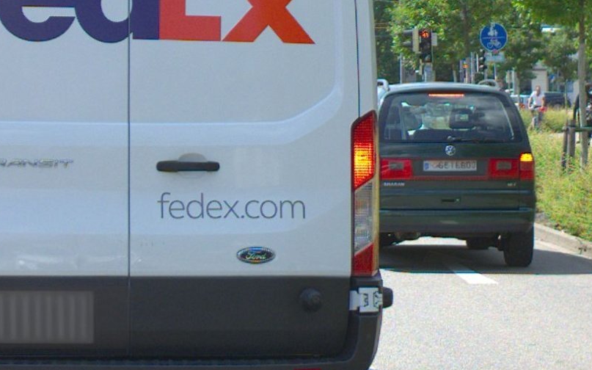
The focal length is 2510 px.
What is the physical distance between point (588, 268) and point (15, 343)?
1465 cm

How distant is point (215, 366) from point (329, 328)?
445mm

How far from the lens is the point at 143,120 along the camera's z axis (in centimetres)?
920

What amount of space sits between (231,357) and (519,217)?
14.0 metres

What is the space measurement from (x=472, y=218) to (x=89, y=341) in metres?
14.0

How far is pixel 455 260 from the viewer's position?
965 inches

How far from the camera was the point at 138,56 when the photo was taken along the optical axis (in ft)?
30.2

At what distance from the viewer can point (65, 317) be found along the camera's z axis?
9245 mm

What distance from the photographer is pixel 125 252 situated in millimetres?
9203

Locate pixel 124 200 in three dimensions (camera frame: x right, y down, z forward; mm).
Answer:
(-630, 54, 9216)

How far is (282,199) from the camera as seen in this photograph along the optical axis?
364 inches

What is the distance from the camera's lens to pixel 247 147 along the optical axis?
9.24 meters

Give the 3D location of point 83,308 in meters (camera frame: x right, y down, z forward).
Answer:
(-0.77, 0.45, 9.15)

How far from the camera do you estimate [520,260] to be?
24500 mm

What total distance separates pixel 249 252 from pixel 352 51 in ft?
2.78

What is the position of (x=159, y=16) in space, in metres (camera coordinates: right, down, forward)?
(-0.50, -0.62, 9.23)

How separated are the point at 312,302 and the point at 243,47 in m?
0.97

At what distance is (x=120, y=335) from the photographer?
9.26m
